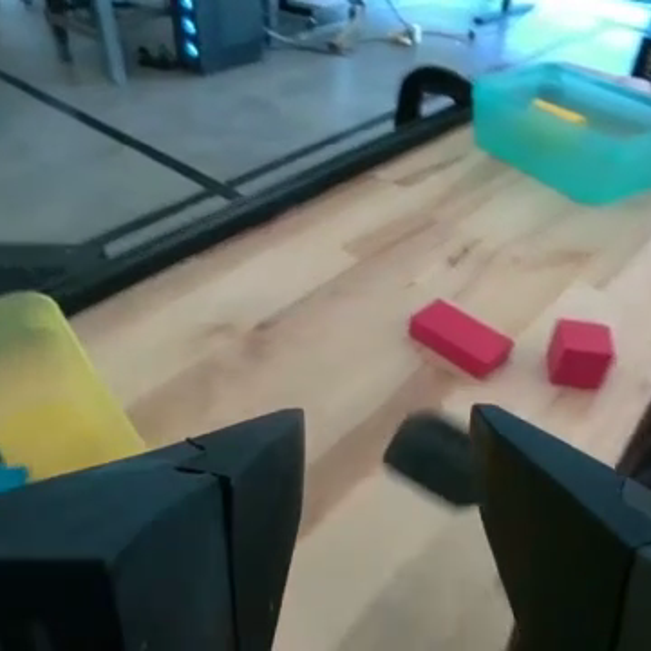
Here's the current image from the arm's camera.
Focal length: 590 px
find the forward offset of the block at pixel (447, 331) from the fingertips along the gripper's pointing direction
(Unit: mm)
251 mm
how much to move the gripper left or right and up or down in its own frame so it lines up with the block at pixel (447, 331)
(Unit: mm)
right: 62 mm, down: 71 mm
